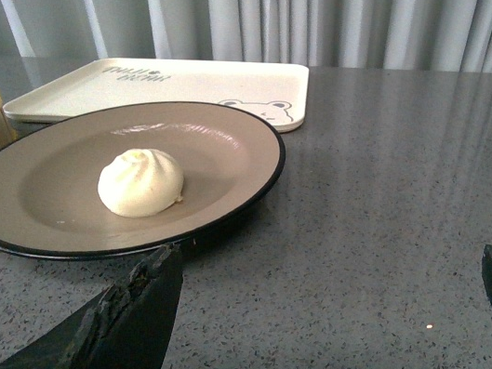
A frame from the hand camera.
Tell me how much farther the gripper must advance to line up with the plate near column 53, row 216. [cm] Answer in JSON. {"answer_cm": 12.9}
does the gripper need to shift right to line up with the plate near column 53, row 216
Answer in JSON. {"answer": false}
